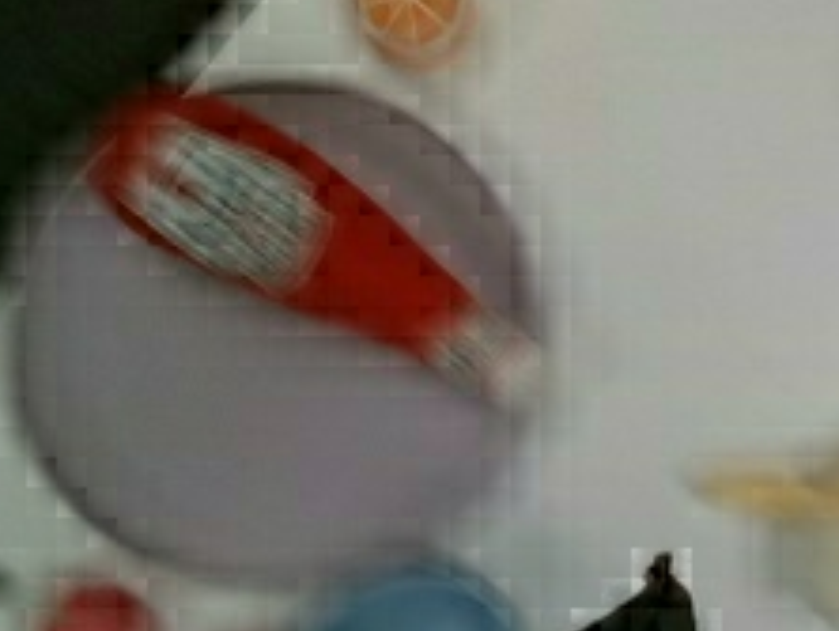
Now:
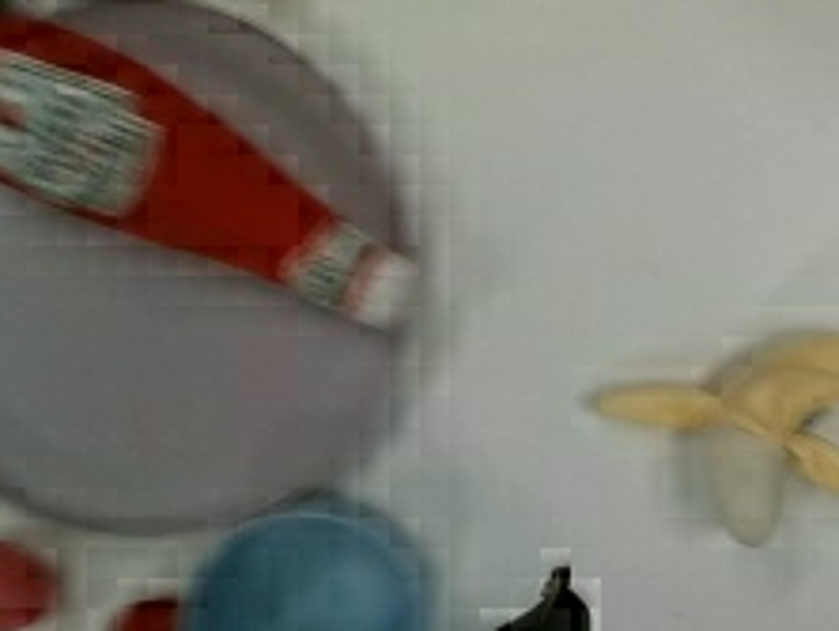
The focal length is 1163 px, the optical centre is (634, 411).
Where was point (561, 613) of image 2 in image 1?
on the gripper
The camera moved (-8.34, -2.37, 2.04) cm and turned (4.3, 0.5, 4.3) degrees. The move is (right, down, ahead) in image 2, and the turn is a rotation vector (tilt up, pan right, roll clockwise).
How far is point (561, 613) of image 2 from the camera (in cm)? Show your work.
Same point in image 1: it moves with the camera, so can't triangulate
Depth by eye ≈ 14.3 cm
